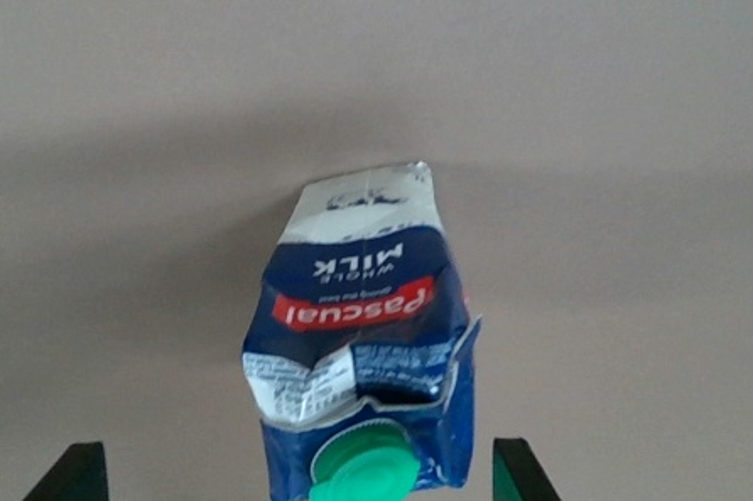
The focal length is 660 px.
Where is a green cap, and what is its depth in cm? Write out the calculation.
Position in the image: (367, 468)
Opposite edges: (309, 499), (410, 448)
Apparent size = √((410 − 309)² + (499 − 448)²) = 113 px
Actual size ≈ 3.4 cm
Depth = focal length × actual size / apparent size = 660 × 3.4 / 113 = 19.9 cm
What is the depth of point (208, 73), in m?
0.357
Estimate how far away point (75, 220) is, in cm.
38.4
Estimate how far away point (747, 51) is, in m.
0.350
